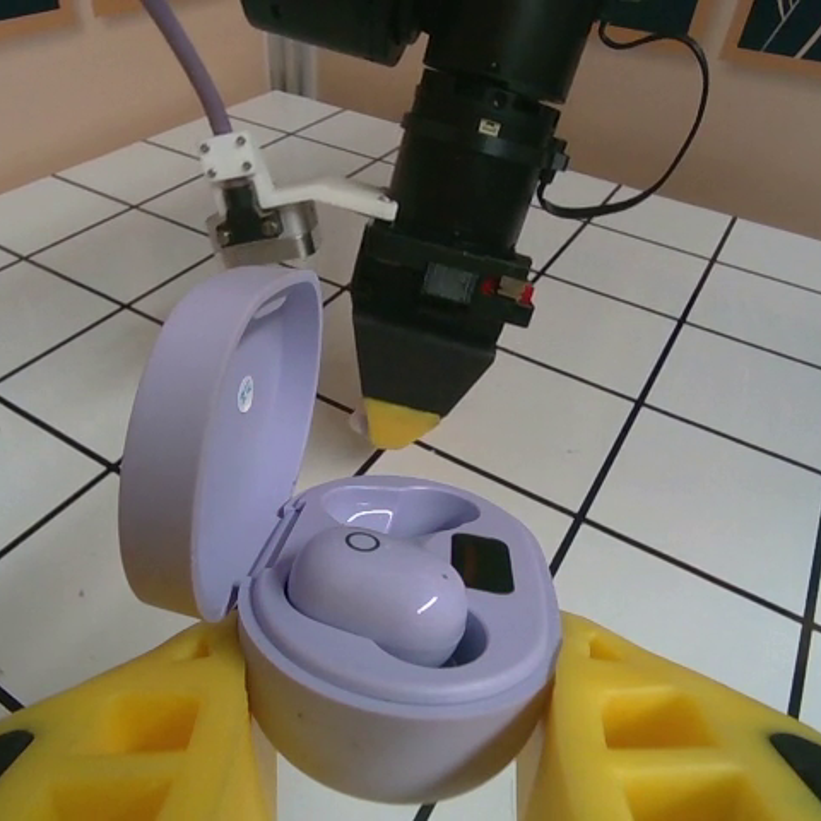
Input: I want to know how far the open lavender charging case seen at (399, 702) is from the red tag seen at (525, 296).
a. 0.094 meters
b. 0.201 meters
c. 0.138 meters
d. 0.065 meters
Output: b
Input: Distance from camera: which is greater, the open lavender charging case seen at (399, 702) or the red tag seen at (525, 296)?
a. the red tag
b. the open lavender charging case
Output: a
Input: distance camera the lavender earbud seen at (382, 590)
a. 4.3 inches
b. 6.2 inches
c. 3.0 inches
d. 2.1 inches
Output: c
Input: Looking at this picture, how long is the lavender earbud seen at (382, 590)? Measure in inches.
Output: 0.8 inches
